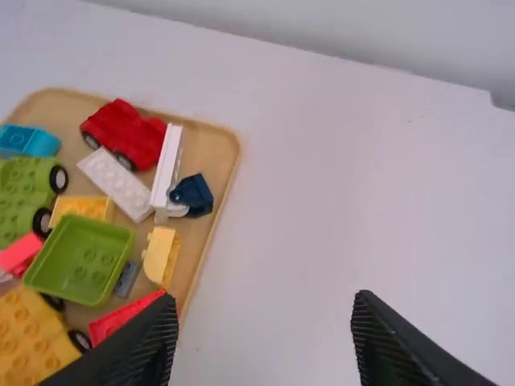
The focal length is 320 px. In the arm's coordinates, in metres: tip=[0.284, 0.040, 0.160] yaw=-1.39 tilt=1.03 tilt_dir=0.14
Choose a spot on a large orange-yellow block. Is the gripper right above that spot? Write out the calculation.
Large orange-yellow block: at (27, 338)
Spot straight below the gripper: (249, 364)
Offset right in the image ≈ -0.171 m
Offset up in the image ≈ 0.016 m
Image right, in the arm's axes = (cos(yaw), sin(yaw)) = (cos(-1.39), sin(-1.39)) = (0.180, -0.984)
Image up, in the arm's axes = (-sin(yaw), cos(yaw)) = (0.984, 0.180)
Move = offset right × image right + offset up × image up = -0.171 × (0.180, -0.984) + 0.016 × (0.984, 0.180) = (-0.015, 0.171) m
Target = tip + move = (0.284, 0.040) + (-0.015, 0.171) = (0.269, 0.211) m
Length of the move = √((-0.015)² + 0.171²) = 0.172 m
Lined up (within 0.02 m)? 0.172 ≥ 0.02, so no
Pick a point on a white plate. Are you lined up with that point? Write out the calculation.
White plate: at (117, 183)
Spot straight below the gripper: (249, 364)
Offset right in the image ≈ -0.138 m
Offset up in the image ≈ 0.161 m
Image right, in the arm's axes = (cos(yaw), sin(yaw)) = (cos(-1.39), sin(-1.39)) = (0.180, -0.984)
Image up, in the arm's axes = (-sin(yaw), cos(yaw)) = (0.984, 0.180)
Move = offset right × image right + offset up × image up = -0.138 × (0.180, -0.984) + 0.161 × (0.984, 0.180) = (0.134, 0.165) m
Target = tip + move = (0.284, 0.040) + (0.134, 0.165) = (0.418, 0.205) m
Length of the move = √(0.134² + 0.165²) = 0.213 m
Lined up (within 0.02 m)? 0.213 ≥ 0.02, so no
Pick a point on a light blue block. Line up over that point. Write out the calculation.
Light blue block: at (27, 141)
Spot straight below the gripper: (249, 364)
Offset right in the image ≈ -0.239 m
Offset up in the image ≈ 0.204 m
Image right, in the arm's axes = (cos(yaw), sin(yaw)) = (cos(-1.39), sin(-1.39)) = (0.180, -0.984)
Image up, in the arm's axes = (-sin(yaw), cos(yaw)) = (0.984, 0.180)
Move = offset right × image right + offset up × image up = -0.239 × (0.180, -0.984) + 0.204 × (0.984, 0.180) = (0.158, 0.272) m
Target = tip + move = (0.284, 0.040) + (0.158, 0.272) = (0.442, 0.312) m
Length of the move = √(0.158² + 0.272²) = 0.315 m
Lined up to begin with (within 0.02 m)? 0.315 ≥ 0.02, so no
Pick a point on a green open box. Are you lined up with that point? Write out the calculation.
Green open box: at (80, 260)
Spot straight below the gripper: (249, 364)
Offset right in the image ≈ -0.148 m
Offset up in the image ≈ 0.077 m
Image right, in the arm's axes = (cos(yaw), sin(yaw)) = (cos(-1.39), sin(-1.39)) = (0.180, -0.984)
Image up, in the arm's axes = (-sin(yaw), cos(yaw)) = (0.984, 0.180)
Move = offset right × image right + offset up × image up = -0.148 × (0.180, -0.984) + 0.077 × (0.984, 0.180) = (0.049, 0.159) m
Target = tip + move = (0.284, 0.040) + (0.049, 0.159) = (0.333, 0.199) m
Length of the move = √(0.049² + 0.159²) = 0.166 m
Lined up (within 0.02 m)? 0.166 ≥ 0.02, so no
